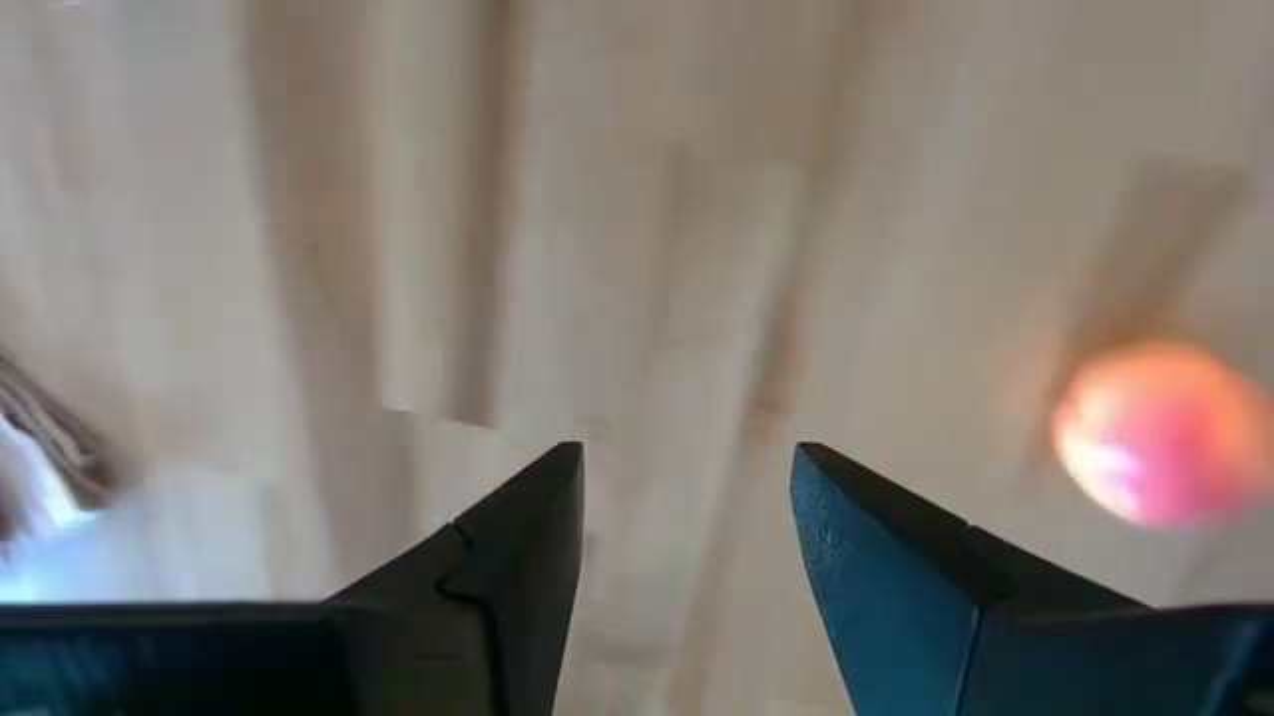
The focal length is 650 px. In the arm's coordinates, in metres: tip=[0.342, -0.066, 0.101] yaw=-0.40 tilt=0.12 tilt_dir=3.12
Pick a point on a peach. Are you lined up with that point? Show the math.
Peach: pixel (1145, 432)
Spot straight below the gripper: (714, 272)
Gap right in the picture ~ 0.127 m
Gap up in the picture ~ -0.031 m
Picture right, in the arm's axes = (cos(yaw), sin(yaw)) = (cos(-0.40), sin(-0.40)) = (0.921, -0.389)
Picture up, in the arm's axes = (-sin(yaw), cos(yaw)) = (0.389, 0.921)
Move = gap right * picture right + gap up * picture up = 0.127 * (0.921, -0.389) + (-0.031) * (0.389, 0.921) = (0.105, -0.078) m
Target = tip + move = (0.342, -0.066) + (0.105, -0.078) = (0.447, -0.144) m
Distance to move = sqrt(0.105**2 + (-0.078)**2) = 0.131 m
Lined up (within 0.02 m)? 0.131 >= 0.02, so no
